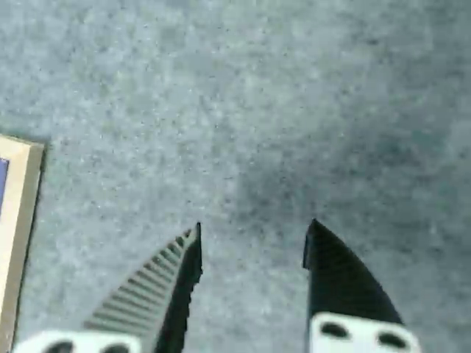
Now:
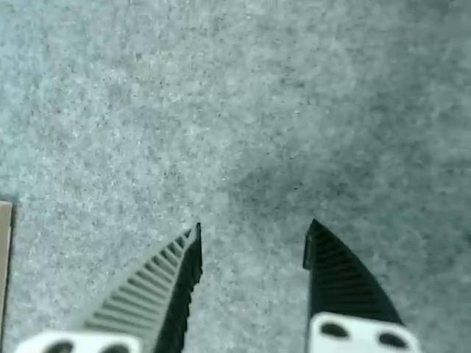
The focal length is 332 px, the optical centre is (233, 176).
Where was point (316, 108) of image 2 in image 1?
[388, 68]
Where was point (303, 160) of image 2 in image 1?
[368, 123]
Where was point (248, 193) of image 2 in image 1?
[303, 153]
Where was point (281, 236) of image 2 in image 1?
[334, 201]
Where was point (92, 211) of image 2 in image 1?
[131, 160]
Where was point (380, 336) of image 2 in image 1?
on the gripper
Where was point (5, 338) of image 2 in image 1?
[23, 288]
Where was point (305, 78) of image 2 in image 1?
[380, 34]
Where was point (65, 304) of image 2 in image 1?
[93, 255]
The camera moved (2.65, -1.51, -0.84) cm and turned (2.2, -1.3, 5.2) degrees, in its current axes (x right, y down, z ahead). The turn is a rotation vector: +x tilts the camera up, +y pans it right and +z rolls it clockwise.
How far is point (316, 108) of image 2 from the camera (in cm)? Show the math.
In image 1: (388, 68)
Lens distortion: small
Without the rotation = (388, 68) rotated by (-2.2, 1.3, -5.2) degrees = (385, 67)
Disparity in x = 385 - 316 = 69 px
Pixels from centre = 385 - 233 = 152 px
Depth = (focal length * move right - pixels from centre * move ahead) / disparity = (332 * 2.65 - 152 * (-0.84)) / 69 = (879.8 - (-127.68)) / 69 = 1007.48 / 69 = 14.6 cm
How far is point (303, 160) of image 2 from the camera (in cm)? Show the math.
In image 1: (368, 123)
Lens distortion: small
Without the rotation = (368, 123) rotated by (-2.2, 1.3, -5.2) degrees = (371, 123)
Disparity in x = 371 - 303 = 68 px
Pixels from centre = 371 - 233 = 138 px
Depth = (focal length * move right - pixels from centre * move ahead) / disparity = (332 * 2.65 - 138 * (-0.84)) / 68 = (879.8 - (-115.92)) / 68 = 995.72 / 68 = 14.6 cm
